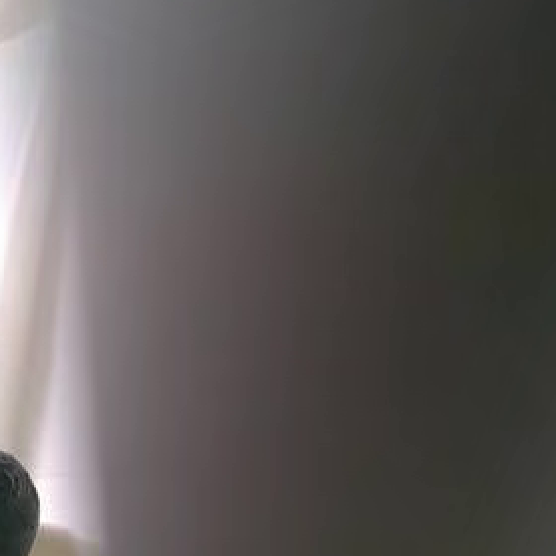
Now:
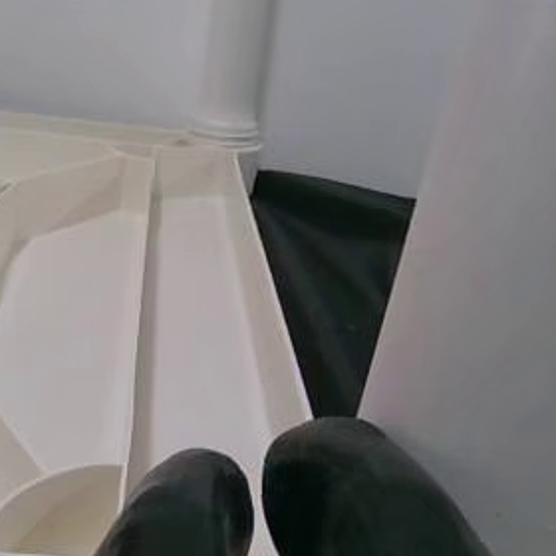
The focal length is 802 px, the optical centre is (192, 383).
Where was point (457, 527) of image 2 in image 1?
on the gripper
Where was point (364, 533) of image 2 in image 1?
on the gripper
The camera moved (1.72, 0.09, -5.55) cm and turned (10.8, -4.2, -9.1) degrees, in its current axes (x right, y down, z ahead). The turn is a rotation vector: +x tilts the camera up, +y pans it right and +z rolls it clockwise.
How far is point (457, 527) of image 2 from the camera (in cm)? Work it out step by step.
Same point in image 1: it moves with the camera, so can't triangulate
Depth by eye ≈ 7.1 cm
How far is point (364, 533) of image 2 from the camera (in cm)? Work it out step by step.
Same point in image 1: it moves with the camera, so can't triangulate
Depth by eye ≈ 7.2 cm
